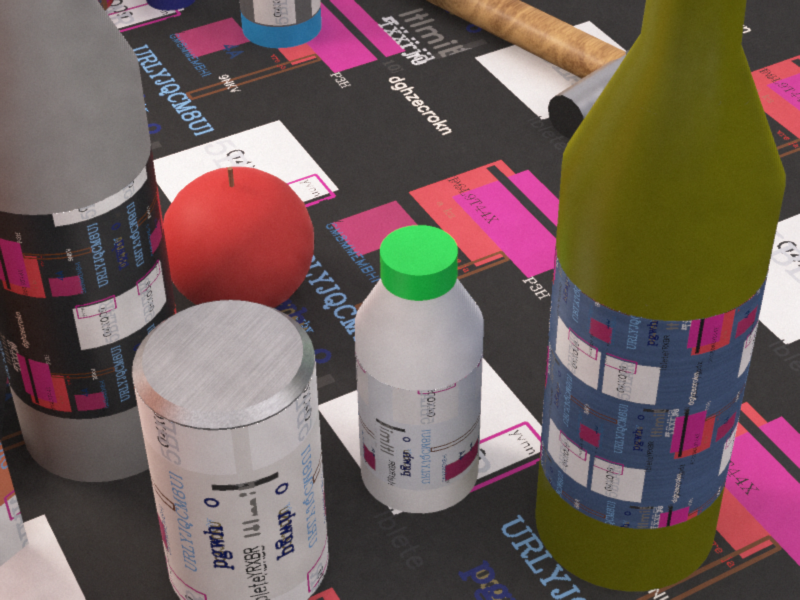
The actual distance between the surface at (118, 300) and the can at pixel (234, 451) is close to 0.102 meters.
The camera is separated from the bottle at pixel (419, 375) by 0.588 meters.
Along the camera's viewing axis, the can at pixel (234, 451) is 0.528 meters out.
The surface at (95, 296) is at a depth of 0.590 meters.
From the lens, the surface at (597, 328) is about 0.526 meters away.
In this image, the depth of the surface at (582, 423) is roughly 0.560 meters.
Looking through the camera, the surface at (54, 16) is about 0.526 meters away.
